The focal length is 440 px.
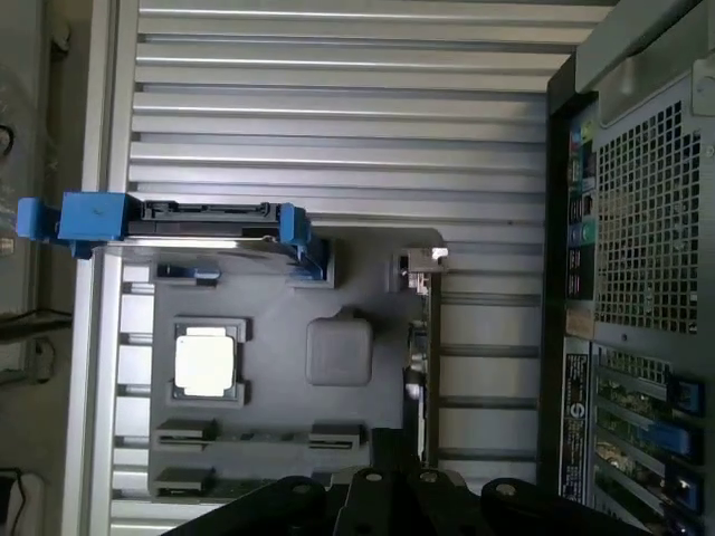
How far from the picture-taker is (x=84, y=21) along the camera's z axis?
1.212 m

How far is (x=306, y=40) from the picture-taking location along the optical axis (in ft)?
1.144

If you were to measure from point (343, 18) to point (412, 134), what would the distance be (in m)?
0.109

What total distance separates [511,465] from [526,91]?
29.0cm

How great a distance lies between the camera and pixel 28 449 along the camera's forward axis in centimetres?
115.8

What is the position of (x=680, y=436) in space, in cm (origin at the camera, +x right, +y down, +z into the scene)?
(14.4, 7.2, 19.3)

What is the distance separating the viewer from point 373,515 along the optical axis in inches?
3.38

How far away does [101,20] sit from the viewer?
0.351 meters

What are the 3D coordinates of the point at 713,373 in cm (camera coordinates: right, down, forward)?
(14.9, 4.2, 18.2)

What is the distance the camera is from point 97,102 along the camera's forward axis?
348 millimetres

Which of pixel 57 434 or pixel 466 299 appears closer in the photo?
pixel 466 299

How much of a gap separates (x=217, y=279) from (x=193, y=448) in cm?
12.1

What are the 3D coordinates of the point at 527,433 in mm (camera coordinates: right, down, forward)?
(131, 122, 333)

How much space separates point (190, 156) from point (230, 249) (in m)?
0.190

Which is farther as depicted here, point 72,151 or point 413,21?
point 72,151

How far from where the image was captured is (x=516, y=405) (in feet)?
1.098

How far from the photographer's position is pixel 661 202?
223mm

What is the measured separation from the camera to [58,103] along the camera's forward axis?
1193 mm

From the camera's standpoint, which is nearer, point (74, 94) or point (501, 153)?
point (501, 153)

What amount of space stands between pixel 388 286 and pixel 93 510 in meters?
0.287

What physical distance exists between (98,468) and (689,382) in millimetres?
390
